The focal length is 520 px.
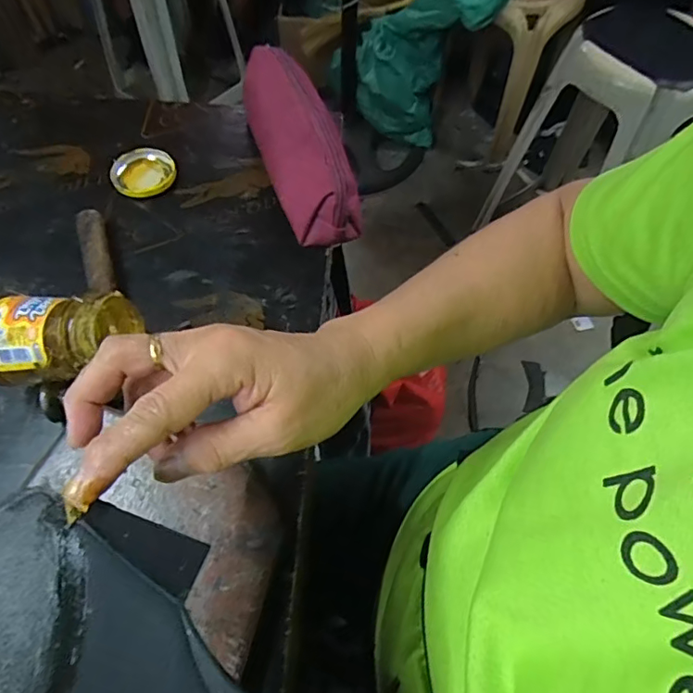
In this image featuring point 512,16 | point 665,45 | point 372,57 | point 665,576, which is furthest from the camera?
point 372,57

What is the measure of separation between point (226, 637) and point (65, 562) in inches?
5.43

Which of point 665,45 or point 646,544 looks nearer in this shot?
point 646,544

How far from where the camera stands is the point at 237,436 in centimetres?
23.8

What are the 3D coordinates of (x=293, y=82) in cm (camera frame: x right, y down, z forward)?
(-4.9, -24.4, 48.3)

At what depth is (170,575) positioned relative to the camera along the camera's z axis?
206mm

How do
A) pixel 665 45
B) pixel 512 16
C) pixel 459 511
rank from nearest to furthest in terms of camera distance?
pixel 459 511, pixel 665 45, pixel 512 16

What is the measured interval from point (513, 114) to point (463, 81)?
0.869ft

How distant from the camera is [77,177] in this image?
1.685 feet

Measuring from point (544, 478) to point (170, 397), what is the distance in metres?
0.175

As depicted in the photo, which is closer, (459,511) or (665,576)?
(665,576)

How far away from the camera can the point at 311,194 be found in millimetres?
451

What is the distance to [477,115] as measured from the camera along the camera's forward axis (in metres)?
1.679

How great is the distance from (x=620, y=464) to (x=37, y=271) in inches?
18.25

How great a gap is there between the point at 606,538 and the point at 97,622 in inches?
7.67

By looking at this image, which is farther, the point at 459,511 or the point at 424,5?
the point at 424,5

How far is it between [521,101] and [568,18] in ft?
0.813

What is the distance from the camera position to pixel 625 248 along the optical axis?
0.904 ft

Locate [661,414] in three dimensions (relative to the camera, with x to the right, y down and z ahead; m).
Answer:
(0.124, 0.027, 0.205)

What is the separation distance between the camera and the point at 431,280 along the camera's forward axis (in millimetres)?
312

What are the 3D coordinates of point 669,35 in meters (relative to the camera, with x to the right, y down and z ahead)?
(0.558, -0.538, 0.902)

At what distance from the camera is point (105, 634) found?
19.3cm

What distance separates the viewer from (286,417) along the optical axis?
23.7 cm
